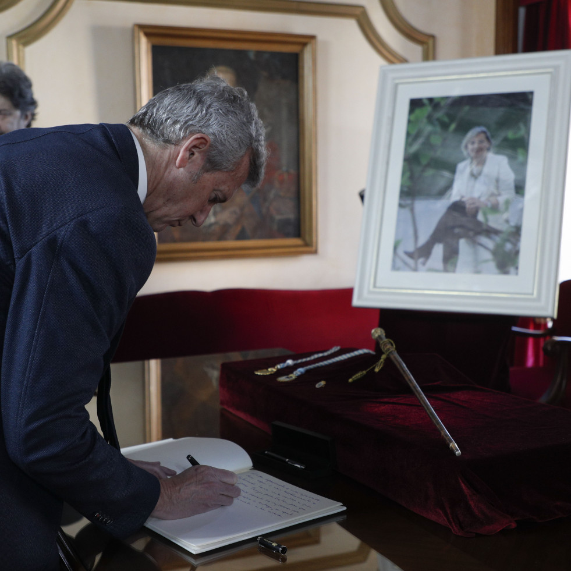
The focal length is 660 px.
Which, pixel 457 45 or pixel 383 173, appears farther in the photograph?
pixel 457 45

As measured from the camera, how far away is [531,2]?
471 cm

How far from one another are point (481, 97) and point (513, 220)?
0.46 m

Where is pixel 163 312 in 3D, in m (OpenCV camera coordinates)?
(-0.76, 0.17, 4.11)

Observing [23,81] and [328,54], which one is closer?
[23,81]

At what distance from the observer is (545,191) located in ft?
7.11

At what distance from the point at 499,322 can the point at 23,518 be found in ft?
8.18

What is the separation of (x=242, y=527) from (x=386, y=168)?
1.56m

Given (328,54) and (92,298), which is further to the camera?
(328,54)

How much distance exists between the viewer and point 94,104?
3971mm

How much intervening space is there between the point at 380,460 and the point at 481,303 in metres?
0.95

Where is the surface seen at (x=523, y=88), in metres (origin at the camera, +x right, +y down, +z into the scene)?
(0.81, -0.67, 2.24)

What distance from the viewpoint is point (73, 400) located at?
1.03m

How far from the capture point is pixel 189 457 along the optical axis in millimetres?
1457

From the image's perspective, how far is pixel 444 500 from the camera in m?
1.20

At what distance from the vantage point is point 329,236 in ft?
15.0

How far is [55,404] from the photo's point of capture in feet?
3.32

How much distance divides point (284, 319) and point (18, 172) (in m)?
3.39

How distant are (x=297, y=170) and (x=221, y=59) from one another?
86cm

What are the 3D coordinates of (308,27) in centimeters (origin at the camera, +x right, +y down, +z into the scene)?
(15, -172, 439)

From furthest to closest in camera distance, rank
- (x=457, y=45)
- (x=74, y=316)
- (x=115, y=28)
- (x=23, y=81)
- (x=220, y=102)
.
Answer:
(x=457, y=45)
(x=115, y=28)
(x=23, y=81)
(x=220, y=102)
(x=74, y=316)

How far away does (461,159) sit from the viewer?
2.38m

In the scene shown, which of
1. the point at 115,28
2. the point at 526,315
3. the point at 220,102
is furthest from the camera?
the point at 115,28
